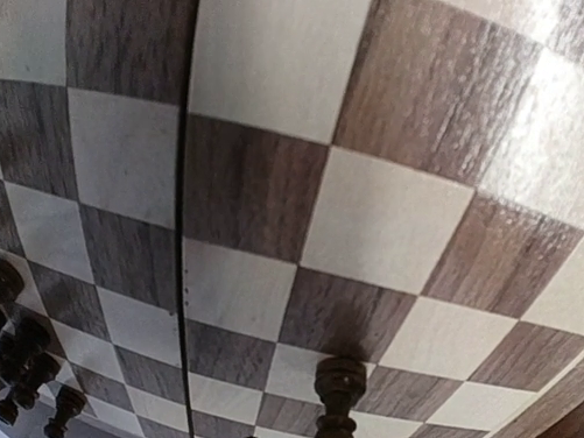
How much further away from here is the point at 394,320 than the point at 456,197?
(A) 6.6 cm (B) 11.4 cm (C) 3.8 cm (D) 2.2 cm
D
How much more distant than the point at 56,58 is the point at 36,318?
(A) 4.1 cm (B) 6.3 cm
B
What's the camera depth reading for the board near 386,219?
(A) 16.2 cm (B) 7.8 cm (C) 3.8 cm
B
I want to know how far the point at 276,49 is from the board near 386,219.
(A) 7.5 cm (B) 4.0 cm
B
Which is closer to the camera if you compare the point at 276,49 and the point at 11,272?
(A) the point at 276,49 (B) the point at 11,272
A
